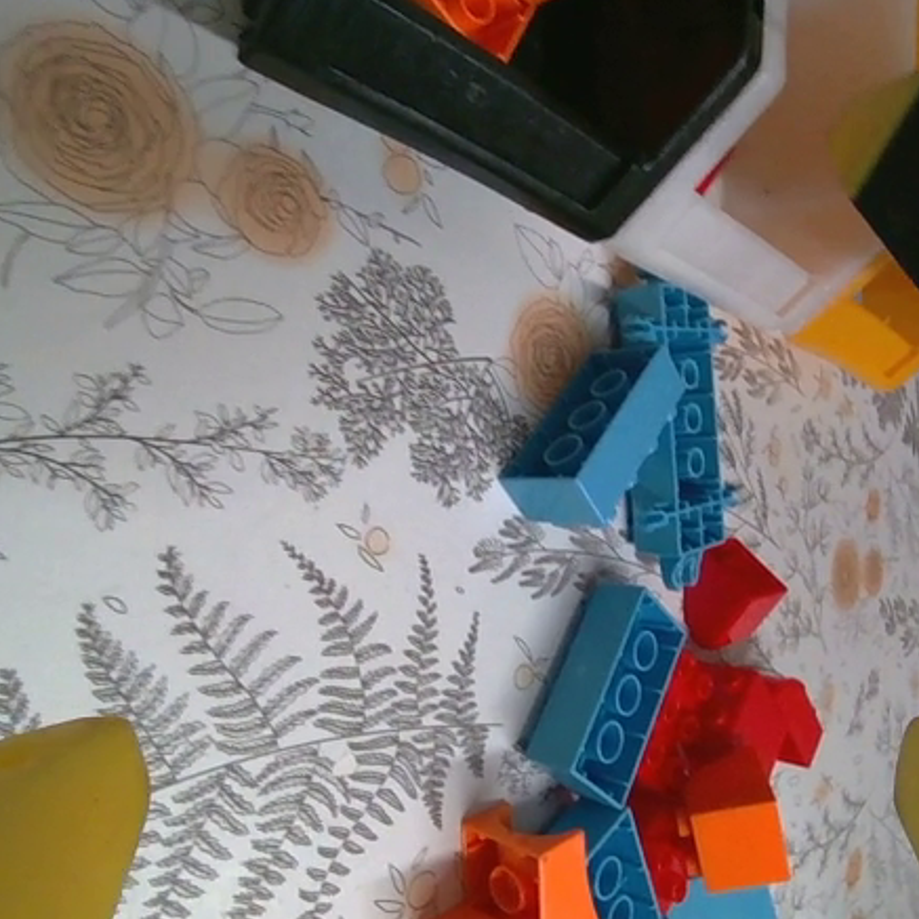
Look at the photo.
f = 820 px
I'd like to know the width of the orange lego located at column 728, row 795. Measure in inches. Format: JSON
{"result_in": 1.1}
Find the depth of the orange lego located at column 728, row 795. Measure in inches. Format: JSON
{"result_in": 10.6}
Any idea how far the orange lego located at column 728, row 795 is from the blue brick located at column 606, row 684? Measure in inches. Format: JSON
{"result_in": 2.4}
